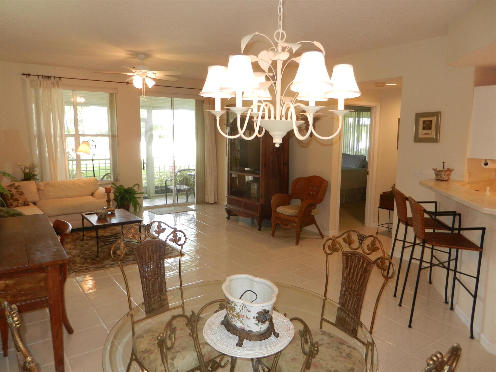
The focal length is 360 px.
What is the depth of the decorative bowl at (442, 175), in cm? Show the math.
Edge pixels: (432, 169), (453, 169)
Actual size: about 22.7 cm
Size in pixels = 453 - 432 = 21 px
Depth = focal length * actual size / size in pixels = 360 * 22.7 / 21 = 389.1 cm
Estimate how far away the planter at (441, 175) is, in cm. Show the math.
Edge pixels: (432, 169), (453, 169)
Actual size: about 22.8 cm
Size in pixels = 453 - 432 = 21 px
Depth = focal length * actual size / size in pixels = 360 * 22.8 / 21 = 390.9 cm
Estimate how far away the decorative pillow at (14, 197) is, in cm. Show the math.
Edge pixels: (12, 183), (23, 206)
Actual size: about 37.3 cm
Size in pixels = sqrt((23 - 12)^2 + (206 - 183)^2) = 25 px
Depth = focal length * actual size / size in pixels = 360 * 37.3 / 25 = 537.1 cm
